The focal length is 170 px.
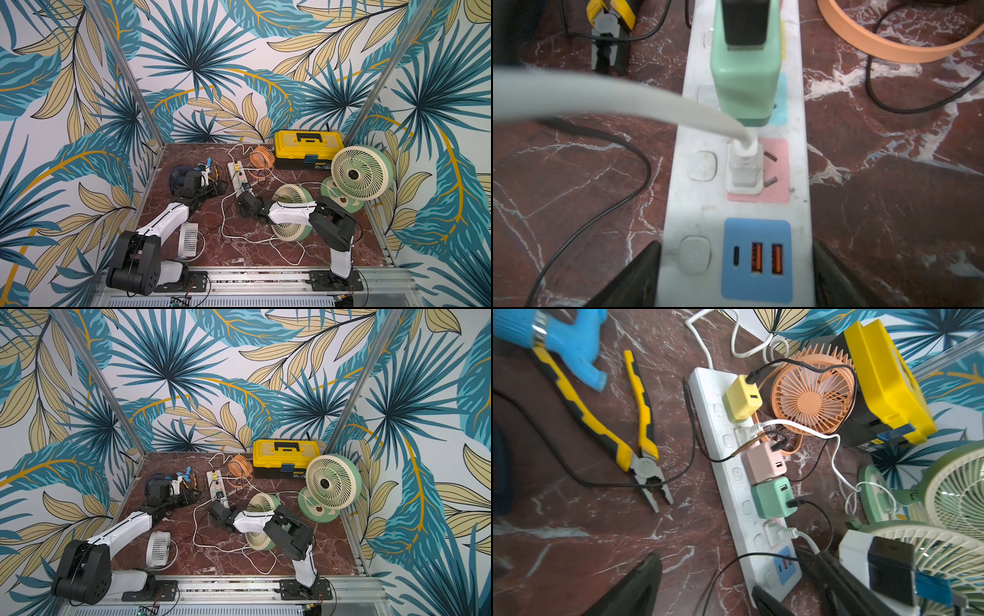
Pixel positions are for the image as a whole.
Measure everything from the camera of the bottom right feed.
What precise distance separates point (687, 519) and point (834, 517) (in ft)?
1.11

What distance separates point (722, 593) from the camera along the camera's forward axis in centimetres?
20.3

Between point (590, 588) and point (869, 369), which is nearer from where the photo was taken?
point (590, 588)

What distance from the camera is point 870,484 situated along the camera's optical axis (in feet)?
1.63

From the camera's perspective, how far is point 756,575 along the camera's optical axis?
0.20 meters

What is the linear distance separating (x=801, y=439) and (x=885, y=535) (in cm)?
21.1

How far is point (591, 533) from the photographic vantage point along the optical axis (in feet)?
0.50

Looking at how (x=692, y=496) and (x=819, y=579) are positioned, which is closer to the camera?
(x=819, y=579)

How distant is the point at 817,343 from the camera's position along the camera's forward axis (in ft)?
1.54

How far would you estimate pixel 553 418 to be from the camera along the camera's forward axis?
15.6cm

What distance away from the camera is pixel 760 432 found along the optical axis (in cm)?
23.7

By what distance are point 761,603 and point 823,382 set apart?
293 millimetres

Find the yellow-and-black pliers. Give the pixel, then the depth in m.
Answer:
[644,465], 0.176 m

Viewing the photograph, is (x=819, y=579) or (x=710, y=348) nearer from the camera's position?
(x=819, y=579)

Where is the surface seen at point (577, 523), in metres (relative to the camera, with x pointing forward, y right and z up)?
(0.148, -0.139, -0.050)

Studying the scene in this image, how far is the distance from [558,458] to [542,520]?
0.160 feet

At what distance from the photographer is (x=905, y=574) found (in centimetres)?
12.9

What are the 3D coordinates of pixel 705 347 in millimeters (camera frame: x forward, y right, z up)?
(286, -54, 179)
